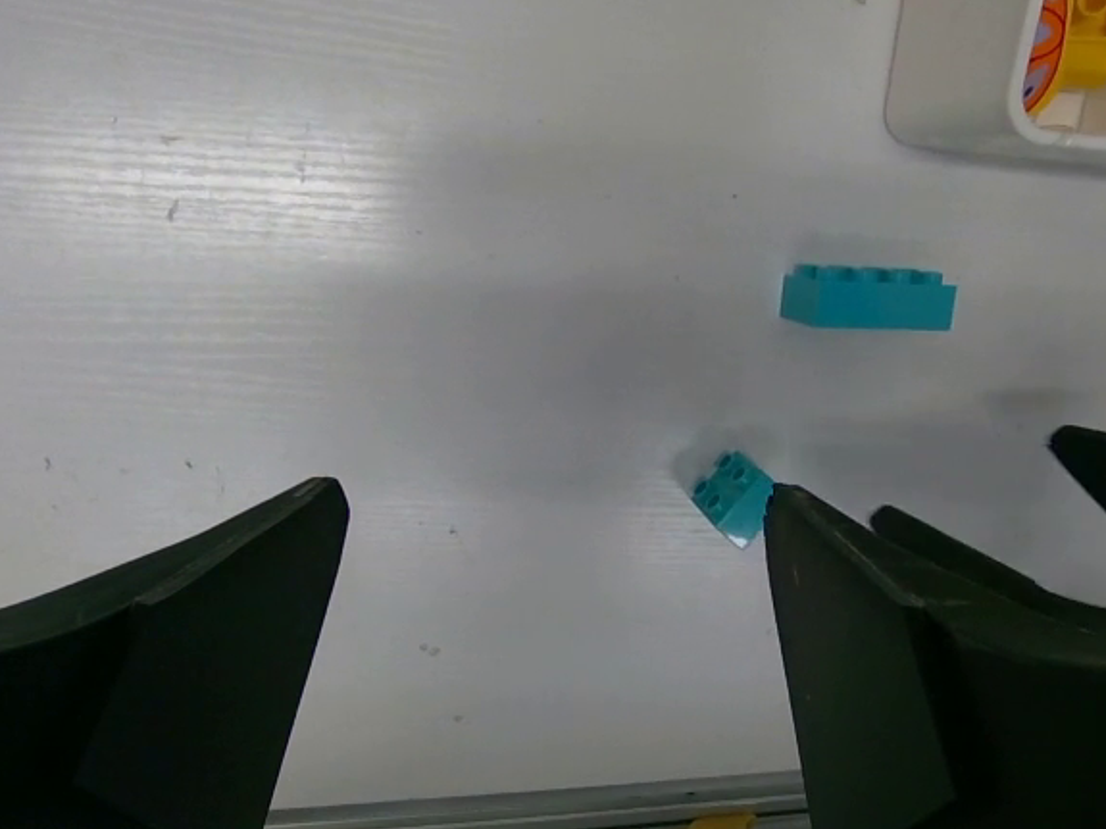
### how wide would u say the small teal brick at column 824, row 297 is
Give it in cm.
About 2.4 cm.

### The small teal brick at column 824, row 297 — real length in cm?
About 7.1 cm.

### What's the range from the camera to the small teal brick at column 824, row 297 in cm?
About 30.2 cm.

